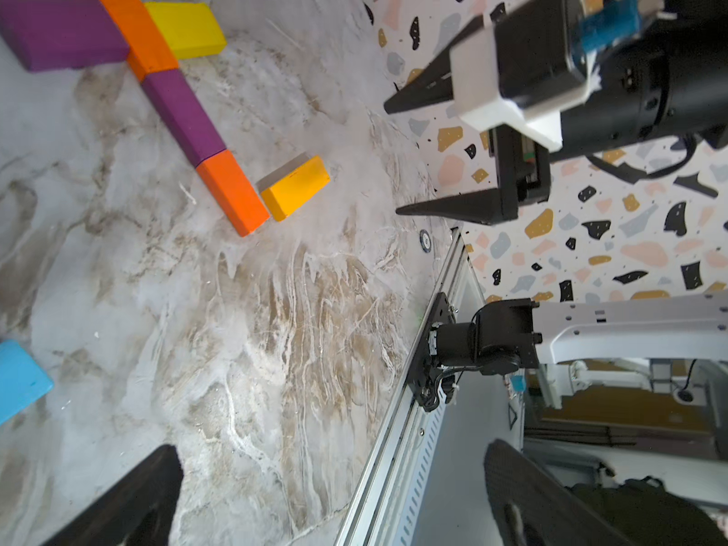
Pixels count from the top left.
How far is the spot at pixel (423, 455) from where the picture was taken? [inches]
Answer: Depth: 16.8 inches.
Work out how far the spot at pixel (256, 158) is from the camera's viewpoint. [inches]
Answer: Roughly 11.1 inches.
Please determine how far apart the spot at pixel (100, 236) and the spot at pixel (13, 367) are. [inches]
Answer: About 3.1 inches apart.
How far off is the spot at pixel (238, 132) from the spot at pixel (456, 471)? [inches]
Answer: Just about 21.5 inches.
